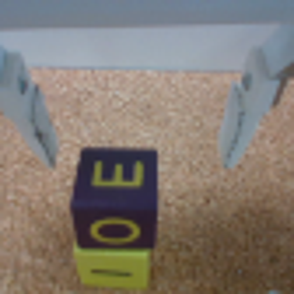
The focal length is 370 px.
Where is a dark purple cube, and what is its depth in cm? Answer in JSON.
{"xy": [117, 194], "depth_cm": 15.0}
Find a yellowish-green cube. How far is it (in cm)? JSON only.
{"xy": [117, 267], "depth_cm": 17.7}
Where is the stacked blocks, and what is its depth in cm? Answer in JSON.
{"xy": [117, 218], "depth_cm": 15.1}
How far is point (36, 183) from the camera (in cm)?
24.0
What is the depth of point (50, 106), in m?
0.295
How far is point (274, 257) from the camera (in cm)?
20.7
